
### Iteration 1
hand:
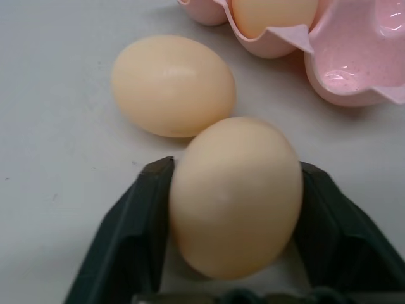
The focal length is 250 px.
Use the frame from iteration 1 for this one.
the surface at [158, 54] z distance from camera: 0.086 metres

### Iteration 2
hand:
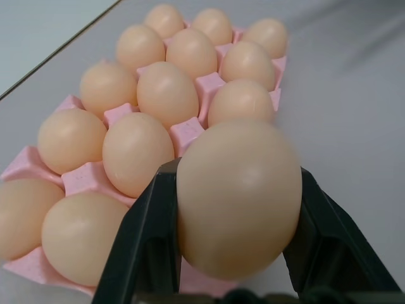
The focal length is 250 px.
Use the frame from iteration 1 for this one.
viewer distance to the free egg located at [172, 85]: 0.084 metres
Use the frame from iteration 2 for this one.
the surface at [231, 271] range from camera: 0.067 metres
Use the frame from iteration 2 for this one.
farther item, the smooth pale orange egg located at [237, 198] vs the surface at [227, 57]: the surface at [227, 57]
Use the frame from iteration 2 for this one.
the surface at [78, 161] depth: 0.130 metres
